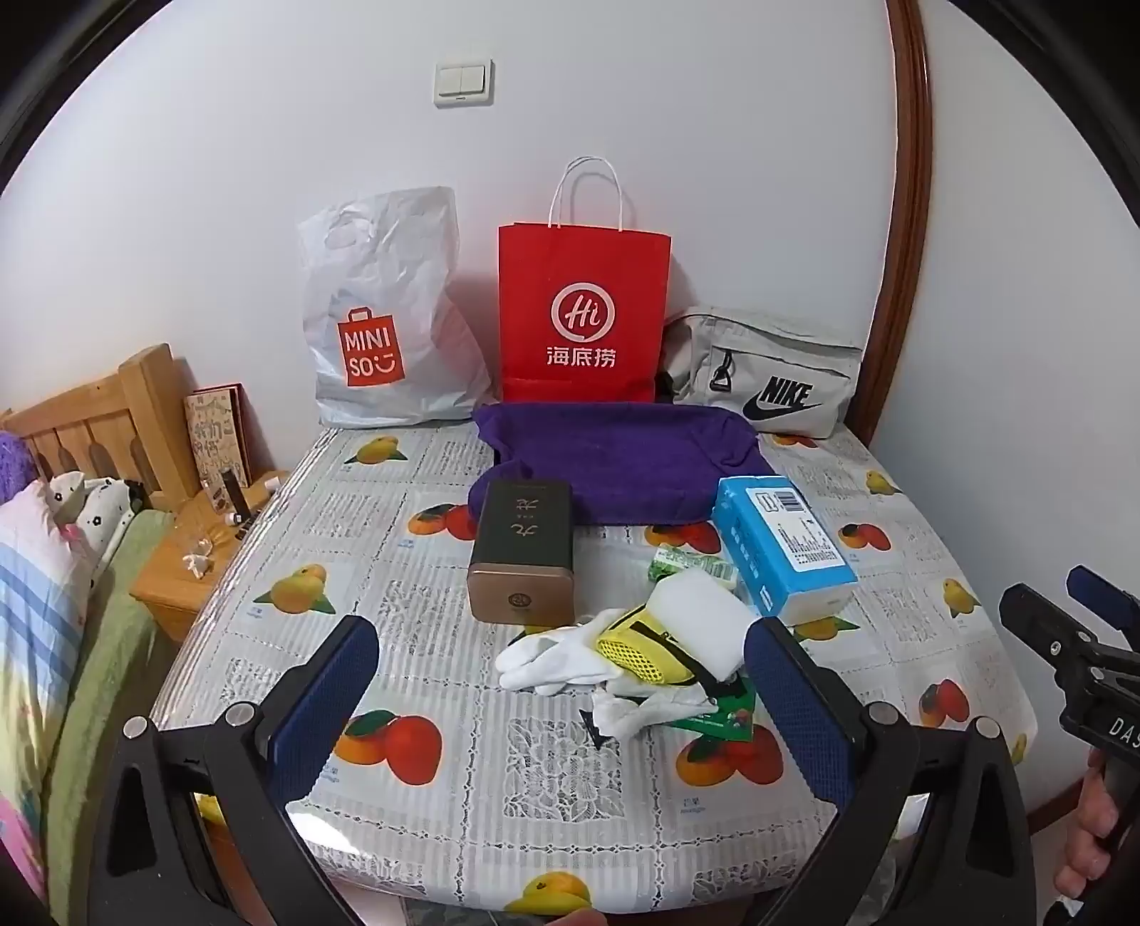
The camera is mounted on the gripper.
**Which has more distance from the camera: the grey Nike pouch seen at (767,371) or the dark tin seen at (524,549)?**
The grey Nike pouch.

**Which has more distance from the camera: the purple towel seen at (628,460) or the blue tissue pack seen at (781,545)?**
The purple towel.

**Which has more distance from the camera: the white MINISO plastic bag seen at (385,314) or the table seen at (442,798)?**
The white MINISO plastic bag.

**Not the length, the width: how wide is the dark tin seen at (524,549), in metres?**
Approximately 0.077 m.

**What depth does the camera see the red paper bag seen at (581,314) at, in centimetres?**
Approximately 55.5 cm.

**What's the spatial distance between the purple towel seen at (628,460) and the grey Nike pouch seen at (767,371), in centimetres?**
Approximately 26.6 cm.

